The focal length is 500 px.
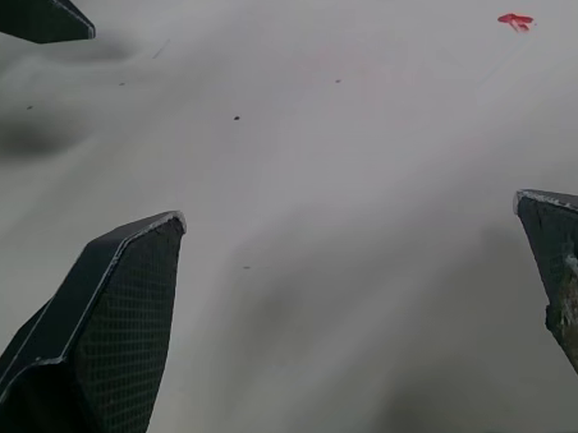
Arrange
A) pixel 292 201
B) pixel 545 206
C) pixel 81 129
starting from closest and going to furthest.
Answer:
pixel 545 206
pixel 292 201
pixel 81 129

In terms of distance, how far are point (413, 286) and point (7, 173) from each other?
0.533ft

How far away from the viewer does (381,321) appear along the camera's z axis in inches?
4.92

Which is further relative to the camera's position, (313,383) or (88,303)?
(313,383)

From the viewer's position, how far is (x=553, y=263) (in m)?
0.086

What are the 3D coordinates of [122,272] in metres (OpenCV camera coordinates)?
(-0.025, 0.008, 0.075)

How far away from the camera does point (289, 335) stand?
0.424 ft

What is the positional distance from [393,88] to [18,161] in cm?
14.8

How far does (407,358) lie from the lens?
0.118 metres

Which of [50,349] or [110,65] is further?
[110,65]

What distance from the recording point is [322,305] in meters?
0.132

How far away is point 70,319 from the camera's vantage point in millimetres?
66

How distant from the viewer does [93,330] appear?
0.219 feet

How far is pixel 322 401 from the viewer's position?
0.118m

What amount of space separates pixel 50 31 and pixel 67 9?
0.051 ft

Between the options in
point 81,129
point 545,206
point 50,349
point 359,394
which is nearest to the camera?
point 50,349

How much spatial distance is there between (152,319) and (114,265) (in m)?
0.015

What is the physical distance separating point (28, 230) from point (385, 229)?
123 millimetres

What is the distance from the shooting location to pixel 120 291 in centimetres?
7.4

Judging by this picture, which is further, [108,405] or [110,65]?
[110,65]

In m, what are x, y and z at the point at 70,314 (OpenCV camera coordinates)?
(-0.028, 0.013, 0.066)

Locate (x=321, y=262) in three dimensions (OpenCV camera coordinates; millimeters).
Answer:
(9, 13, 139)
